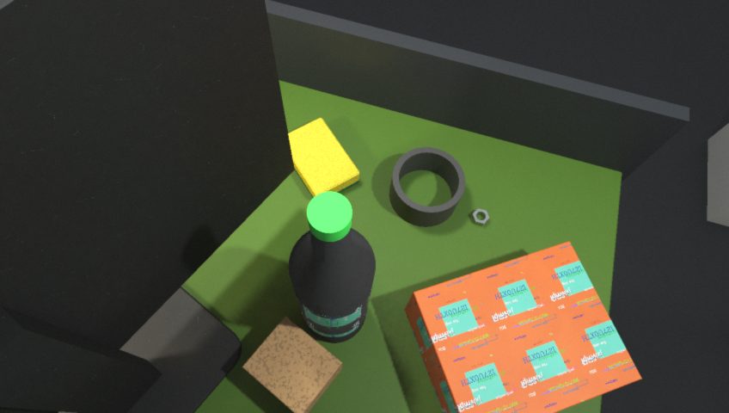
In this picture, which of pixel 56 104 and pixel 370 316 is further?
pixel 370 316

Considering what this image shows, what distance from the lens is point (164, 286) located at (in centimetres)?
50.0

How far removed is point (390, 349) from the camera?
595 millimetres

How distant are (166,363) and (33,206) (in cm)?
32.3

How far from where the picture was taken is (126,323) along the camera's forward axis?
48.1cm

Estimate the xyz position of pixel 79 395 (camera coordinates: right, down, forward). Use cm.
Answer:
(-24.3, 16.1, 43.2)

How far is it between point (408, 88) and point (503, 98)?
12.4 cm

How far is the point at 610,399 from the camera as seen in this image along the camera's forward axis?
1470 millimetres

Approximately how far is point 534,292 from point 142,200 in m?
0.397

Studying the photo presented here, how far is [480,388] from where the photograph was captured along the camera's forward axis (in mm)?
501

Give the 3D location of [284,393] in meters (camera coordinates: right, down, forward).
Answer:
(-0.081, 0.190, 0.515)

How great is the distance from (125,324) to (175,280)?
0.061 meters

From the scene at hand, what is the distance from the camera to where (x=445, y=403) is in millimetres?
539

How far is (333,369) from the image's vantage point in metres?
0.526

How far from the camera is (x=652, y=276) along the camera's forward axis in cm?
162.9

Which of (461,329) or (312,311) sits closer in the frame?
(312,311)

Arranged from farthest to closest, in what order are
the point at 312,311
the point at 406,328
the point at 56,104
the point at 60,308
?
1. the point at 406,328
2. the point at 312,311
3. the point at 60,308
4. the point at 56,104
